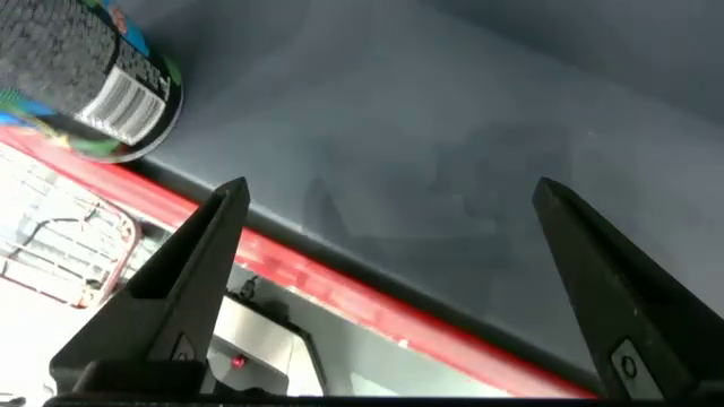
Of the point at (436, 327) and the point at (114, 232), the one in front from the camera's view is the point at (436, 327).
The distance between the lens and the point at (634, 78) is 19.0 cm.
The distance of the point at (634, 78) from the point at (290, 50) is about 17.7 cm.
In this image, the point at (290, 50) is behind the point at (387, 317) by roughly 2.7 cm.
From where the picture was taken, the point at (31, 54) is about 11.6 cm away.
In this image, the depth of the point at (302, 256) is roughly 17.3 cm.
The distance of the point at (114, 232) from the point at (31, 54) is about 119.6 cm.
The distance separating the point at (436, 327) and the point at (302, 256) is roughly 6.8 cm.
